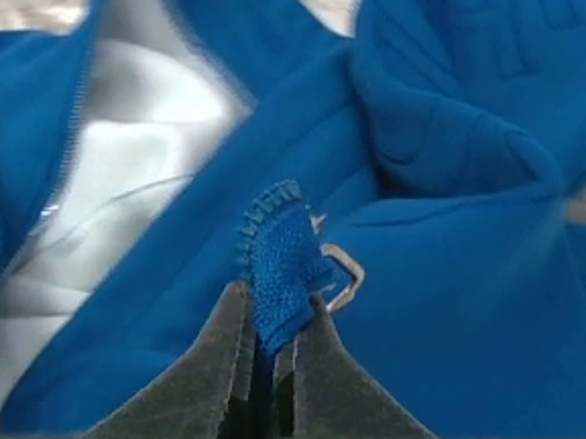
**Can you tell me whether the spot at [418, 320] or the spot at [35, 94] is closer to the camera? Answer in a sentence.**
In this photo, of the spot at [418, 320] and the spot at [35, 94], the one closer to the camera is the spot at [418, 320].

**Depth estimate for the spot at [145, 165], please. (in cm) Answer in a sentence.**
The spot at [145, 165] has a depth from the camera of 35.4 cm.

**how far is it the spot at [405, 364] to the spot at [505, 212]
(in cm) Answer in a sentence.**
The vector from the spot at [405, 364] to the spot at [505, 212] has a length of 5.9 cm.

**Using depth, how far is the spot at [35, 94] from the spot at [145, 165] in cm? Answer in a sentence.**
Measured in 3D, the distance from the spot at [35, 94] to the spot at [145, 165] is 7.7 cm.

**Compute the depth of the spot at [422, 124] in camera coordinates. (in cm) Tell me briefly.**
The depth of the spot at [422, 124] is 29.2 cm.

